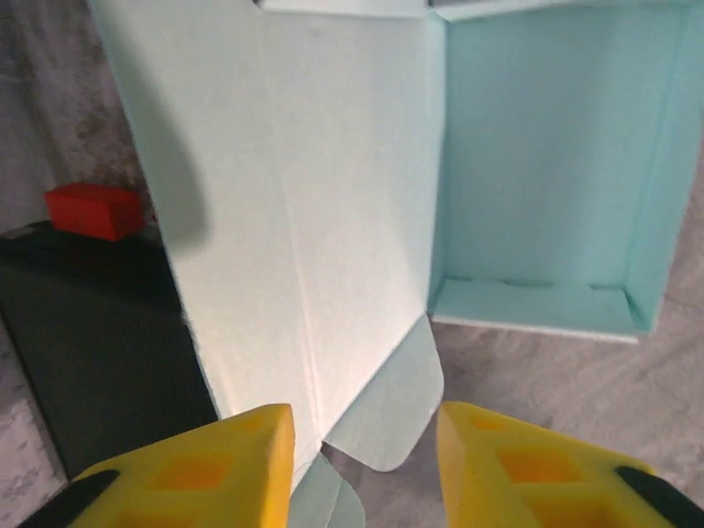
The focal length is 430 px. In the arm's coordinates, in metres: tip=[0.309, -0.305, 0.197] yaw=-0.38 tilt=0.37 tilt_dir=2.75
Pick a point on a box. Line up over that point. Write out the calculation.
Box: pixel (360, 175)
Going straight down, the gripper lands at: (479, 199)
Error right in the picture ≈ -0.030 m
Error up in the picture ≈ 0.035 m
Picture right, in the arm's axes = (cos(yaw), sin(yaw)) = (cos(-0.38), sin(-0.38)) = (0.929, -0.371)
Picture up, in the arm's axes = (-sin(yaw), cos(yaw)) = (0.371, 0.929)
Move = error right × picture right + error up × picture up = -0.030 × (0.929, -0.371) + 0.035 × (0.371, 0.929) = (-0.015, 0.044) m
Target = tip + move = (0.309, -0.305) + (-0.015, 0.044) = (0.294, -0.261) m
Length of the move = √((-0.015)² + 0.044²) = 0.046 m
Lined up to begin with (within 0.02 m)? 0.046 ≥ 0.02, so no
